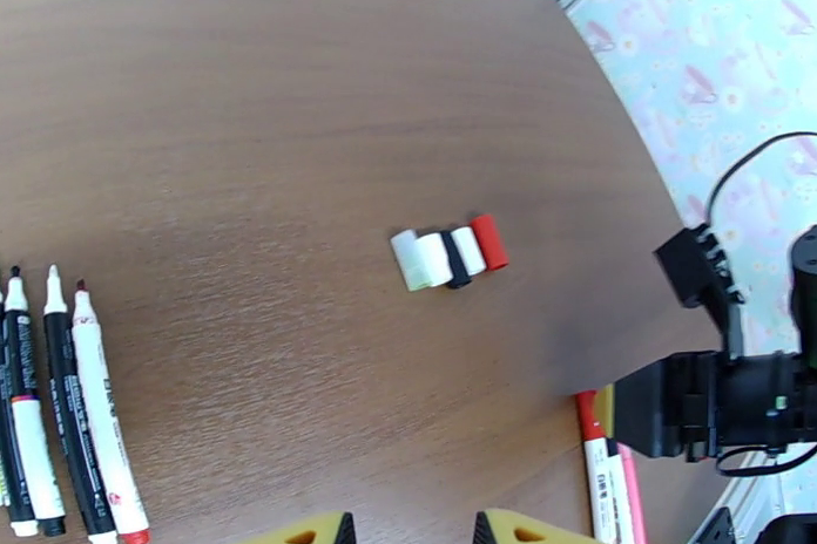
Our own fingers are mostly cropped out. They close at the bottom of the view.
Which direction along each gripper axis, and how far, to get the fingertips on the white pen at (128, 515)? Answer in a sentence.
Shift 13.1 centimeters to the left, 8.4 centimeters down and 4.5 centimeters forward.
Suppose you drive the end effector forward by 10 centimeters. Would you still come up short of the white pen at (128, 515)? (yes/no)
No
